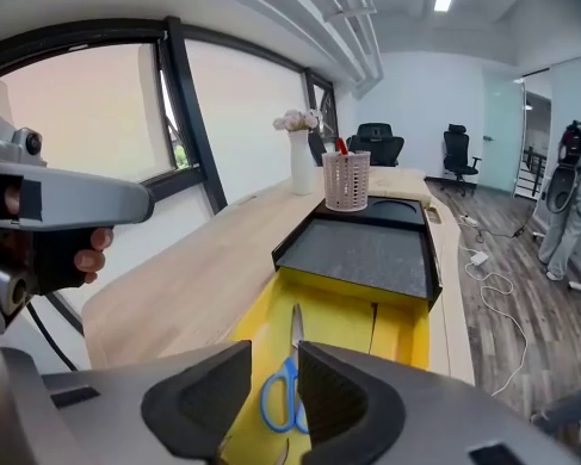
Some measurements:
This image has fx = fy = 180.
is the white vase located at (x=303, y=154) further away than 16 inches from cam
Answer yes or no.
Yes.
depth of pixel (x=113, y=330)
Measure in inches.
8.5 inches.
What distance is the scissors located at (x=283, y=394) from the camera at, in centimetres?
14.0 centimetres.
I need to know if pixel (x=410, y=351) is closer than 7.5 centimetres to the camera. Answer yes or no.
No.
